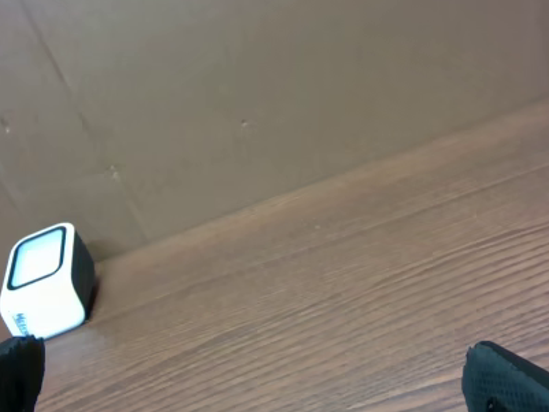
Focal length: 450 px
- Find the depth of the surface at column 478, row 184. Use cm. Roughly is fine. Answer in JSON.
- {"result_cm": 50}
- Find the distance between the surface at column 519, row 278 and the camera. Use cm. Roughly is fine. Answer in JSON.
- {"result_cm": 36}
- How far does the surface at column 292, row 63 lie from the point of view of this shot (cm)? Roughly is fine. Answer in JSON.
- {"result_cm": 59}
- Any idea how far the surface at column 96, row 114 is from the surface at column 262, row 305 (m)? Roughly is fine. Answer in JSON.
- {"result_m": 0.35}
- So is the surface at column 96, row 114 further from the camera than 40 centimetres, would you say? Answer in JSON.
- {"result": true}
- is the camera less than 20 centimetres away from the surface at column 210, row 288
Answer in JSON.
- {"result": false}
